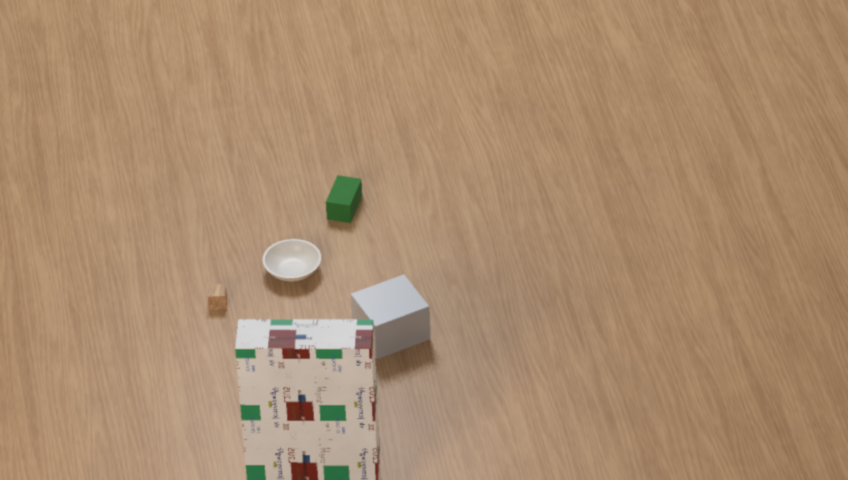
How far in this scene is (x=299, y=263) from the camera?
15.567ft

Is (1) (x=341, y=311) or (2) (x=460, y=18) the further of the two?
(2) (x=460, y=18)

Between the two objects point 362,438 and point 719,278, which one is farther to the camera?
point 719,278

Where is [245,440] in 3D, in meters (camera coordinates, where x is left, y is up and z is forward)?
(0.238, -0.267, 4.273)

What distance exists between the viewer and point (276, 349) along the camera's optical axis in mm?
4161

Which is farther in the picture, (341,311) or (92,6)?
(92,6)

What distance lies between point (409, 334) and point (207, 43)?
793 mm

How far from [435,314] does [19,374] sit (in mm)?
605

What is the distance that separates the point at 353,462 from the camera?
429.3 centimetres

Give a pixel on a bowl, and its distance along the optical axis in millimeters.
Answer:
(292, 259), 4752 millimeters

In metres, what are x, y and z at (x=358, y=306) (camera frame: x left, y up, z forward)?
(0.094, -0.095, 4.587)

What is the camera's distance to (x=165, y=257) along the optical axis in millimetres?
4769

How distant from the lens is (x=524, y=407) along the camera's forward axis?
451.0 centimetres

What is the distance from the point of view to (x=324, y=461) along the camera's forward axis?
429.4cm

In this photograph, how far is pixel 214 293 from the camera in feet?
15.313

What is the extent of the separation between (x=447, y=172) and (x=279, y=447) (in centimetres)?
76.2

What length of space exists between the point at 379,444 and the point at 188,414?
0.322 m

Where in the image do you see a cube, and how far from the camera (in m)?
(217, 296), 4.664 m

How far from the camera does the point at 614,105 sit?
5.010 m
